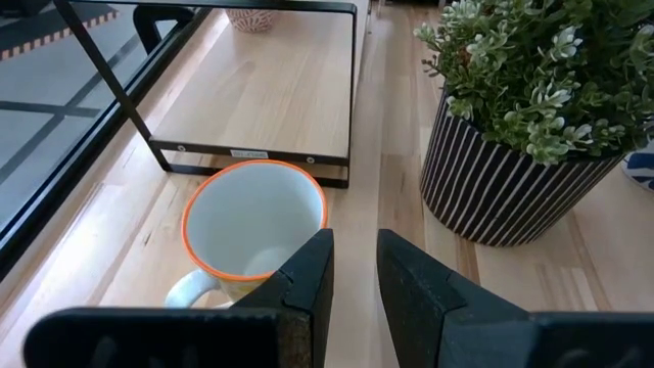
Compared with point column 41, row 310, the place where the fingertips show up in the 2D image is higher.
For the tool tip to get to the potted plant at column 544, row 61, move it 10.7 centimetres to the right, 5.8 centimetres up and 9.5 centimetres forward.
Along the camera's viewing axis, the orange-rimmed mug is 24.6 centimetres out.
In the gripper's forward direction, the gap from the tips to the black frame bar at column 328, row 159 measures 20.4 centimetres.
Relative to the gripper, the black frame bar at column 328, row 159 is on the left.
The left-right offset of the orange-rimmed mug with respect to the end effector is 6.5 centimetres to the left.
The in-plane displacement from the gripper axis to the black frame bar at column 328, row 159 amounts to 1.1 centimetres to the left and 2.7 centimetres down.
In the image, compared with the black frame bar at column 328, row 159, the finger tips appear lower.
